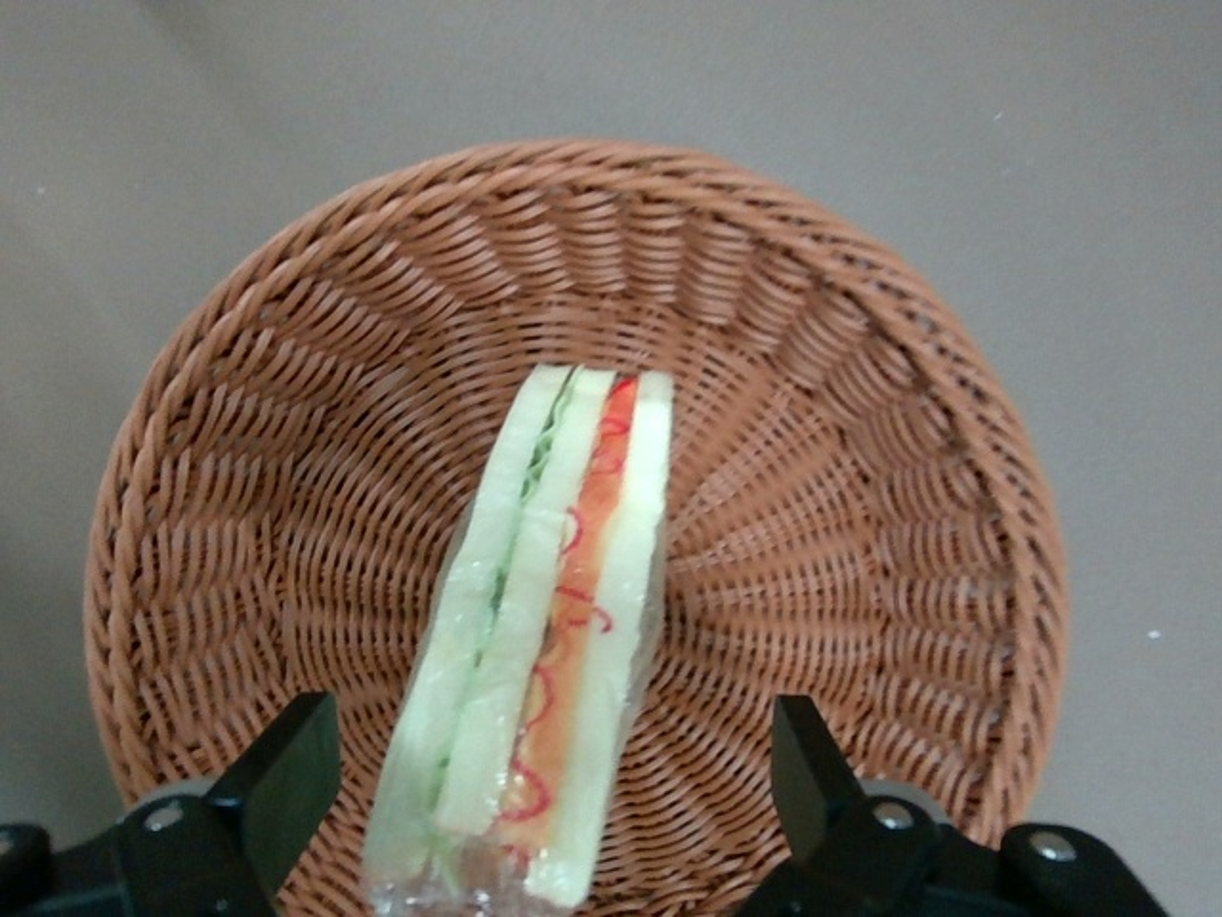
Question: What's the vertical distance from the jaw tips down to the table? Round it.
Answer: The drop is 11 cm.

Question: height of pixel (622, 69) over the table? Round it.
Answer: Its height is 0 cm.

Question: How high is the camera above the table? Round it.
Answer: It's 27 cm up.

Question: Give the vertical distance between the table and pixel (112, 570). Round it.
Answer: It's 5 cm up.

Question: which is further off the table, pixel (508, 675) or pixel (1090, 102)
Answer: It's pixel (508, 675).

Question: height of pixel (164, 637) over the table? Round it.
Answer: Its height is 4 cm.

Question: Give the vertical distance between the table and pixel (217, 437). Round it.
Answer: Its height is 4 cm.

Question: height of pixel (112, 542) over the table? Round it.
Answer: It's 5 cm up.

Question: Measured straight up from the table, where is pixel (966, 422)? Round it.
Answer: Its height is 6 cm.

